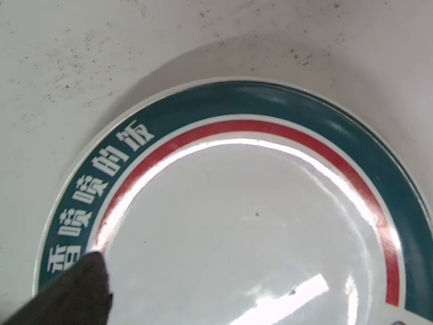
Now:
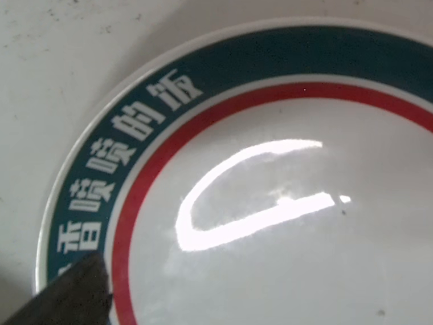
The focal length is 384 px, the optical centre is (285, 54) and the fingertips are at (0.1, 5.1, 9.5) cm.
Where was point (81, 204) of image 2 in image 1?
[67, 230]
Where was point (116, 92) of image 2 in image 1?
[95, 140]
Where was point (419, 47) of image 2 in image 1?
[297, 92]
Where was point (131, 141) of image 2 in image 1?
[105, 176]
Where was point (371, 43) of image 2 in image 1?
[267, 91]
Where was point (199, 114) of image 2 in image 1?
[153, 151]
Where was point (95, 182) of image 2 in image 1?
[78, 211]
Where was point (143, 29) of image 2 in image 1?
[112, 101]
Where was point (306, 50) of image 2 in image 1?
[225, 99]
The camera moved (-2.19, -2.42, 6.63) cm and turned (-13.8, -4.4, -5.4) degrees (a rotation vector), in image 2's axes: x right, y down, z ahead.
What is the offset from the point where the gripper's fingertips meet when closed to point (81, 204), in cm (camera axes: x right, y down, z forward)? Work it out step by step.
Same point in image 1: (67, 230)
Lens distortion: small
With the camera's turn undone = (67, 230) rotated by (13.8, 4.4, 5.4) degrees = (108, 106)
Shift in y = 106 - 204 = -98 px
Pixels from centre = 106 - 54 = 52 px
Depth = (focal length × move down - pixels from centre × move ahead) / shift = (384 × (-2.42) - 52 × 6.63) / (-98) = (-929.28 - 344.76) / (-98) = -1274.04 / (-98) = 13.0 cm
Right of the camera ≈ -6.9 cm
Down from the camera ≈ 4.8 cm
From the fingertips = (right, down, depth) - fingertips = (-6.9, 4.8, 13.0) - (0.1, 5.1, 9.5) = (-7.0, -0.3, 3.5) cm
Would closing now pinch that exact spot? no
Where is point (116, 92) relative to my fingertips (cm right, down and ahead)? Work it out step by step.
Same point in image 1: (95, 140)
Lens distortion: small, but non-square pixels can throw off triangulation
Estimated depth ≈ 11.6 cm
Right of the camera = (x - centre x) × depth / focal length = (116 - 285) × 11.6 / 384 = -5.1 cm
Down from the camera = (y - centre y) × depth / focal length = (92 - 54) × 11.6 / 384 = 1.1 cm
From the fingertips = (right, down, depth) - fingertips = (-5.1, 1.1, 11.6) - (0.1, 5.1, 9.5) = (-5.2, -4.0, 2.1) cm
Would closing now pinch that exact spot? no
